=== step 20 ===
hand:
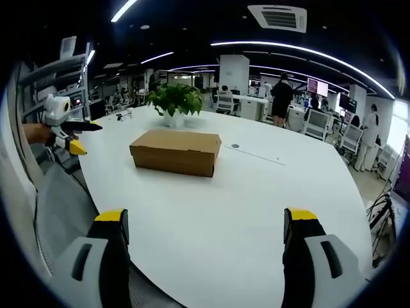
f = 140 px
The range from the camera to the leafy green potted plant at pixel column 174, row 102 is 75.6 centimeters.
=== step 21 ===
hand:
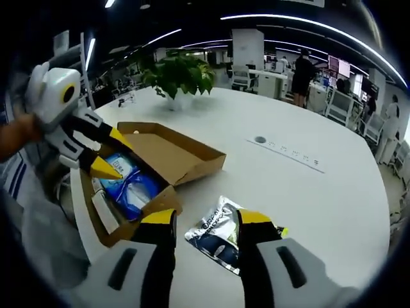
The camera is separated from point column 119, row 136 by 18.3 centimeters.
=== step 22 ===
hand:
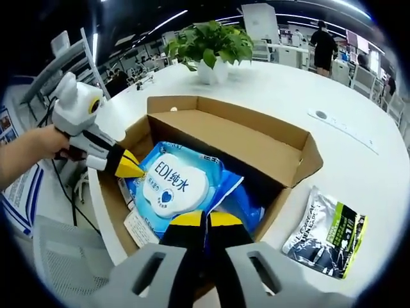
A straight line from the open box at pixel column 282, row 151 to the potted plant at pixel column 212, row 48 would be 44.3 centimeters long.
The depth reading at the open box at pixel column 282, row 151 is 18.9 centimeters.
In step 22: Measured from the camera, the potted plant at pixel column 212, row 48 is 39.3 centimeters away.
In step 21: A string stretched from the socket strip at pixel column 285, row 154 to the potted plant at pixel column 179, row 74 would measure 53.6 centimeters.
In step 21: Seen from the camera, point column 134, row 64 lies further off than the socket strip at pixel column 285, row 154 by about 442.3 centimeters.
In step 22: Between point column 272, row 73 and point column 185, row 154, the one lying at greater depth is point column 272, row 73.
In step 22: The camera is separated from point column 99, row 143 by 16.9 centimeters.
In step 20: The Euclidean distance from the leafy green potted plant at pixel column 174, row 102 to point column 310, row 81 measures 323.1 centimeters.
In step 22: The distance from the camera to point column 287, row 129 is 22.1 centimeters.
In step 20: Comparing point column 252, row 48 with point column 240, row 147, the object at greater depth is point column 252, row 48.
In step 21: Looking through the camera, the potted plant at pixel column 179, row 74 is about 53.0 centimeters away.
